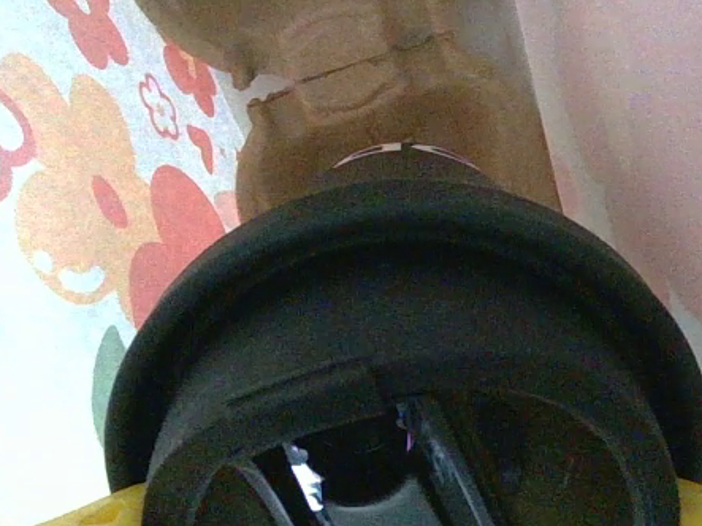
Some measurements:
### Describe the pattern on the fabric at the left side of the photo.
Red and orange flowers on white

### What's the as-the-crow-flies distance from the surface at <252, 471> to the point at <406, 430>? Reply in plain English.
~1.8 centimeters

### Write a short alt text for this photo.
A close-up of a rounded black object in front of a brown item, with floral fabric to the left.

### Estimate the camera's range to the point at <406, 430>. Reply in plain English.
7.1 centimeters or so.

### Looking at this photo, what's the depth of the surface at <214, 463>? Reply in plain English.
Estimated at 7.0 centimeters.

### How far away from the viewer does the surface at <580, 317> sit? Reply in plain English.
Roughly 7.5 centimeters from the viewpoint.

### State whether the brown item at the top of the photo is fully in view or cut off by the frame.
It is cut off by the top edge of the frame.

